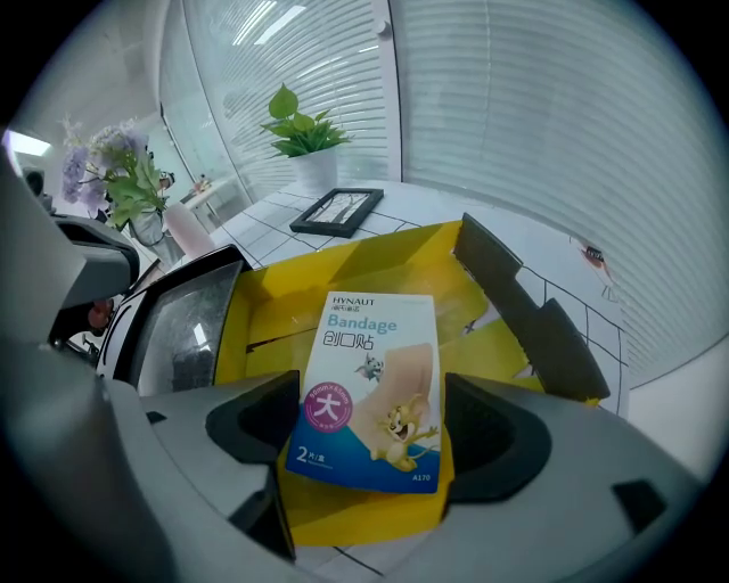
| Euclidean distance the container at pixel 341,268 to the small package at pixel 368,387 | 11.1 centimetres |
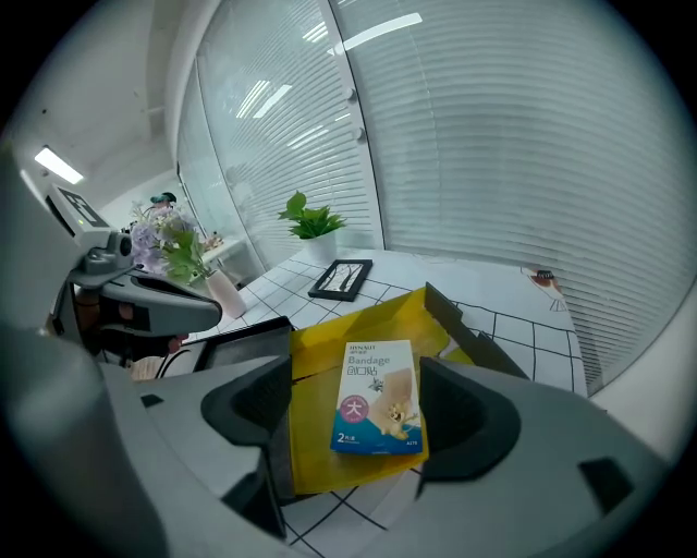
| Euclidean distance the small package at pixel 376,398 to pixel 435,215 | 40.6 centimetres |
